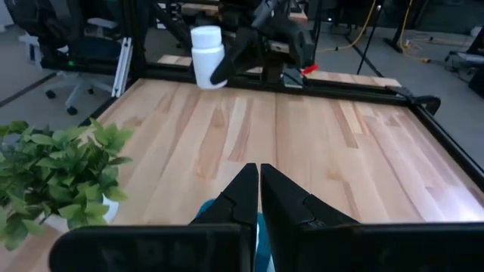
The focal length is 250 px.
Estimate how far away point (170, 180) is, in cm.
38.9
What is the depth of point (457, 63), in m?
3.341
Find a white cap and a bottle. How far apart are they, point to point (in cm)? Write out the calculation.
White cap: at (207, 33), depth ~ 28.6 cm
Bottle: at (207, 49), depth ~ 29.4 cm
Gap in the image plane ~ 1.6 cm
Depth gap = 29.4 - 28.6 = 0.8 cm
Straight-line distance = sqrt(gap in the image plane**2 + depth gap**2) = sqrt(1.6**2 + 0.8**2) = 1.8 cm
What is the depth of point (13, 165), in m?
0.220
